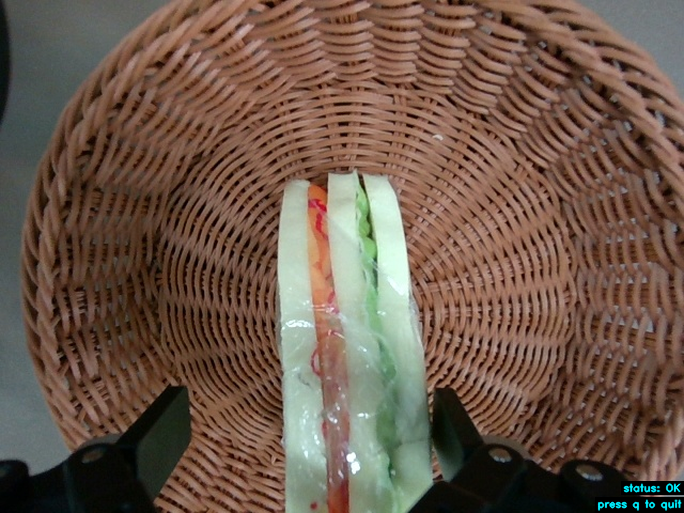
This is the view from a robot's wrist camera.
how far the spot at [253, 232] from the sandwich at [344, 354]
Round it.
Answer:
9 centimeters
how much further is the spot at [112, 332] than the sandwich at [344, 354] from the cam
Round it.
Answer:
7 centimeters
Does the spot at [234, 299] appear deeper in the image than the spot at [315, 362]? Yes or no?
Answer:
yes
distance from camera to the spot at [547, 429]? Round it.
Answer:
21 centimeters
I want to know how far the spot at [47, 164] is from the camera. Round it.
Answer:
17 centimeters
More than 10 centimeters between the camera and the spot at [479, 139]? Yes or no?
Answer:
yes
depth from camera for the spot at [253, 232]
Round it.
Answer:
21 centimeters
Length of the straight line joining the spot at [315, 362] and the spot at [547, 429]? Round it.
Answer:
14 centimeters
